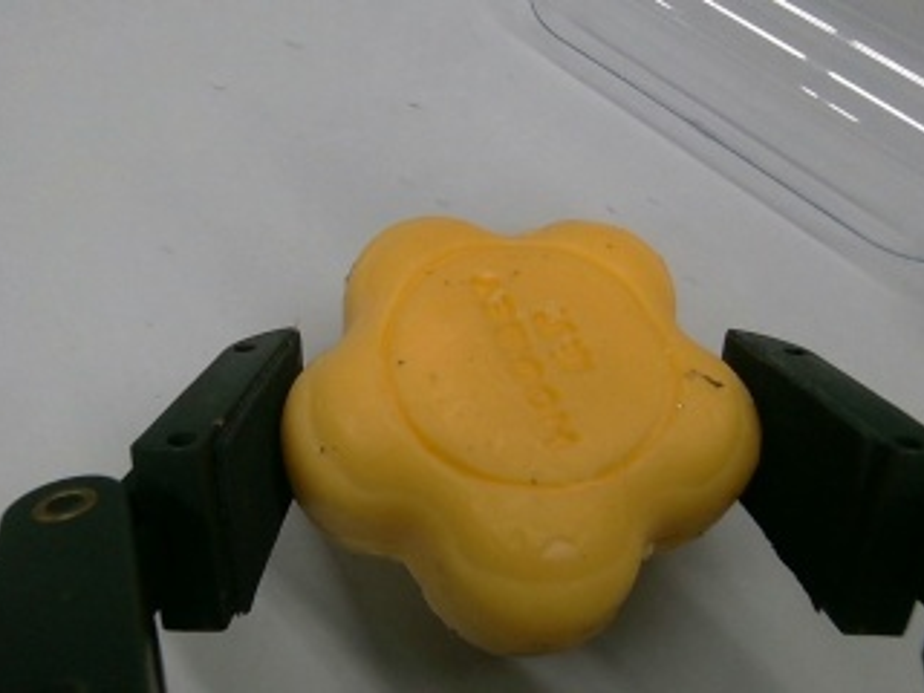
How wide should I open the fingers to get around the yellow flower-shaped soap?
~0.051 m.

